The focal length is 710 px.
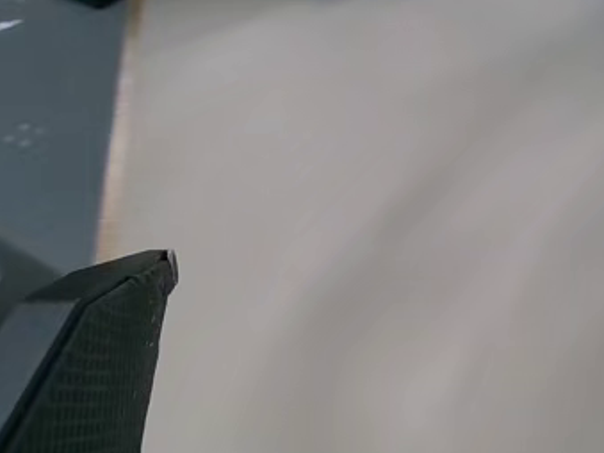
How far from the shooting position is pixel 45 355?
0.228ft

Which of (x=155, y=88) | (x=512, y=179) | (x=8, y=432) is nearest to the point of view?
(x=8, y=432)

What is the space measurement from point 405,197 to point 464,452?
0.08m

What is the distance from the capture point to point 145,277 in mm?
92

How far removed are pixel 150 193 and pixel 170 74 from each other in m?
0.07

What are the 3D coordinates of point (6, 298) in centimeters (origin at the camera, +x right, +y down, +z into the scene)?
(-15.0, 3.7, 38.0)

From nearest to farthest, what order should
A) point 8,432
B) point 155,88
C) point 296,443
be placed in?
point 8,432, point 296,443, point 155,88

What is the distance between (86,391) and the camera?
7.4cm

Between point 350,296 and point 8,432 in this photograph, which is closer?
point 8,432

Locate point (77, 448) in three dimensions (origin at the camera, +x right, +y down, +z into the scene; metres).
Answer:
(-0.022, 0.022, 0.072)

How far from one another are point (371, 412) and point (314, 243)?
0.182ft

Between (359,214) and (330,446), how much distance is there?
0.07 m

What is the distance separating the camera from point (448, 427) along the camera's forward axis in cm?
15.3

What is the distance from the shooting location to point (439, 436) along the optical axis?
0.497 feet

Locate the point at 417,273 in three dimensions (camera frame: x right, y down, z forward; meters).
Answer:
(0.031, 0.012, 0.185)

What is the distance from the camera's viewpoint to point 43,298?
79 millimetres

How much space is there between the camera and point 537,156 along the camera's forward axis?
8.25 inches

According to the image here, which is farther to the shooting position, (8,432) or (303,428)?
(303,428)

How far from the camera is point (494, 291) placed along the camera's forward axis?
17.6cm

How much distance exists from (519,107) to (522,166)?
30 mm

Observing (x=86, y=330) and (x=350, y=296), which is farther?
(x=350, y=296)

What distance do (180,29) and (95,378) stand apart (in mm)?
237

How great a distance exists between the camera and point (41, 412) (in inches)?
2.58
